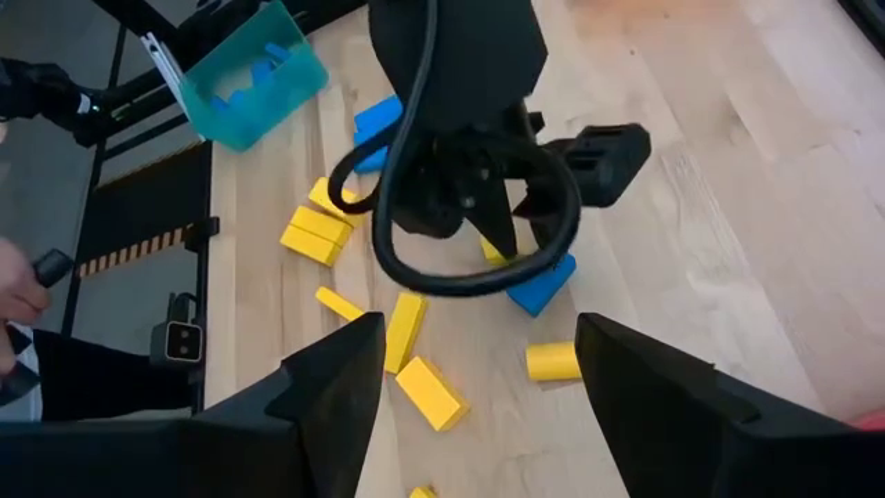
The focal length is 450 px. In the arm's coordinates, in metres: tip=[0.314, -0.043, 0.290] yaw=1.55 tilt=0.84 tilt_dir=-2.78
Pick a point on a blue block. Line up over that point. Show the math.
Blue block: pixel (533, 303)
Going straight down, the gripper lands at: (596, 406)
Offset right in the image ≈ -0.039 m
Offset up in the image ≈ 0.082 m
Image right, in the arm's axes = (cos(yaw), sin(yaw)) = (cos(1.55), sin(1.55)) = (0.021, 1.000)
Image up, in the arm's axes = (-sin(yaw), cos(yaw)) = (-1.000, 0.021)
Move = offset right * image right + offset up * image up = -0.039 * (0.021, 1.000) + 0.082 * (-1.000, 0.021) = (-0.083, -0.037) m
New position = tip + move = (0.314, -0.043) + (-0.083, -0.037) = (0.231, -0.080) m
Distance to move = sqrt((-0.083)^2 + (-0.037)^2) = 0.091 m
Already lined up (within 0.02 m)? 0.091 >= 0.02, so no
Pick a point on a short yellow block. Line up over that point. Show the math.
Short yellow block: pixel (306, 242)
Going straight down, the gripper lands at: (596, 406)
Offset right in the image ≈ -0.289 m
Offset up in the image ≈ 0.179 m
Image right, in the arm's axes = (cos(yaw), sin(yaw)) = (cos(1.55), sin(1.55)) = (0.021, 1.000)
Image up, in the arm's axes = (-sin(yaw), cos(yaw)) = (-1.000, 0.021)
Move = offset right * image right + offset up * image up = -0.289 * (0.021, 1.000) + 0.179 * (-1.000, 0.021) = (-0.185, -0.285) m
New position = tip + move = (0.314, -0.043) + (-0.185, -0.285) = (0.129, -0.328) m
Distance to move = sqrt((-0.185)^2 + (-0.285)^2) = 0.340 m
Already lined up (within 0.02 m)? 0.340 >= 0.02, so no
